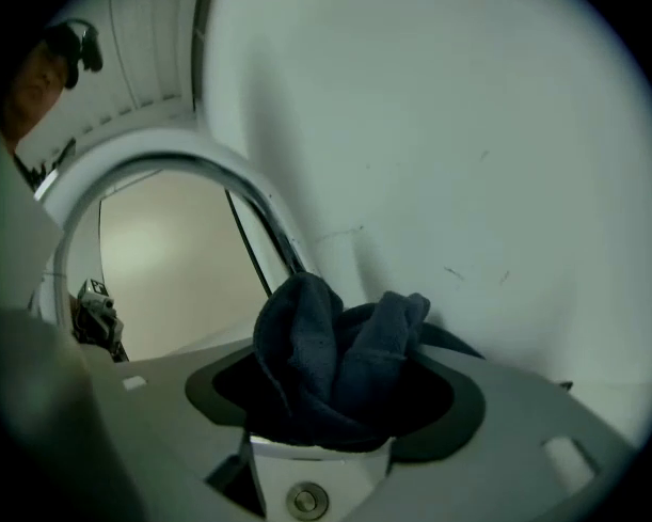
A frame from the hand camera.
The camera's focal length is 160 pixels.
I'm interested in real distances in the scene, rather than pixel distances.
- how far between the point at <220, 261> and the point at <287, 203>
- Approximately 73.3 cm.
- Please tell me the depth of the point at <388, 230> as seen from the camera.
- Approximately 12.1 cm.
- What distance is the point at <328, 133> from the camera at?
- Approximately 12.5 cm.
